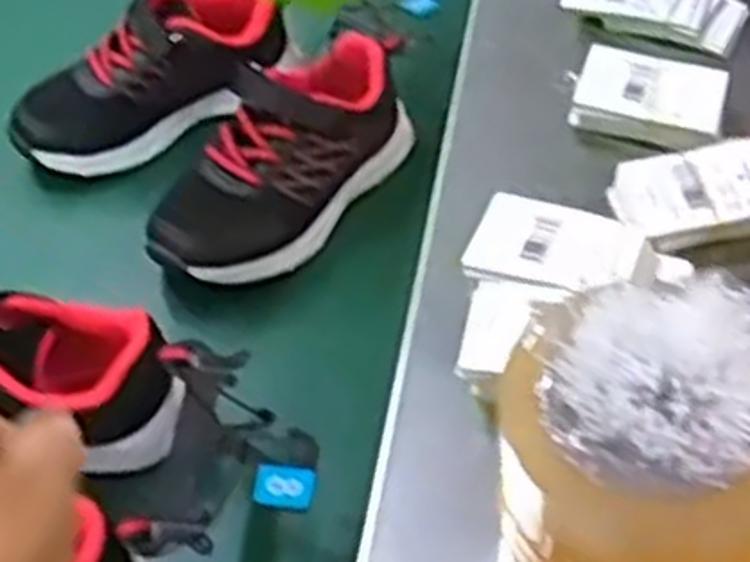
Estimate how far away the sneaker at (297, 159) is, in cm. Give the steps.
Edges: (382, 42), (167, 266)
Actual size across the line of sight ≈ 16.4 cm
Size in the image = √((382 − 167)² + (266 − 42)²) = 310 px
Focal length ≈ 1190 px
Depth = focal length × actual size ÷ size in the image = 1190 × 16.4 ÷ 310 = 63.0 cm
